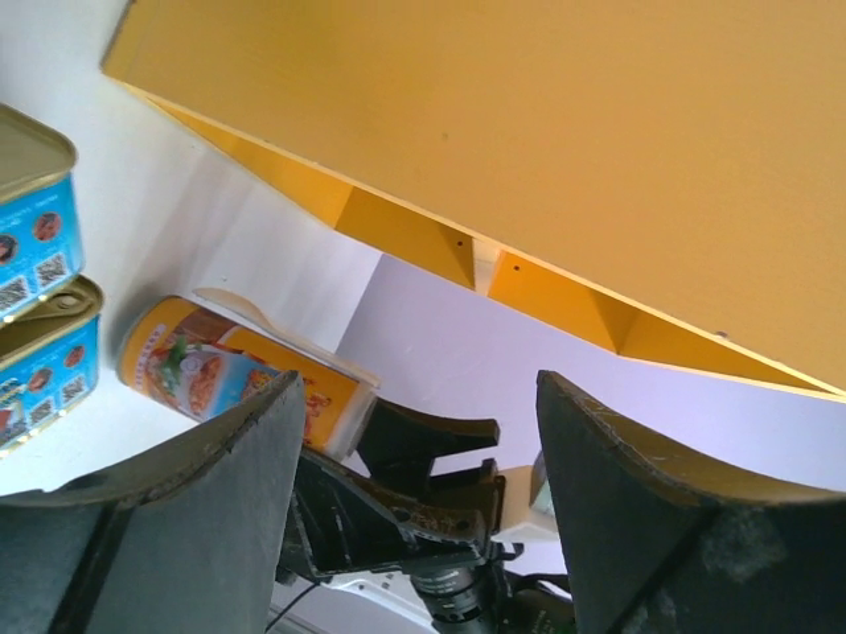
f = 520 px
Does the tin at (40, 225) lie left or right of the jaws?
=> Left.
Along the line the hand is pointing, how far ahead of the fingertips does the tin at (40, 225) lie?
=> 4.9 centimeters.
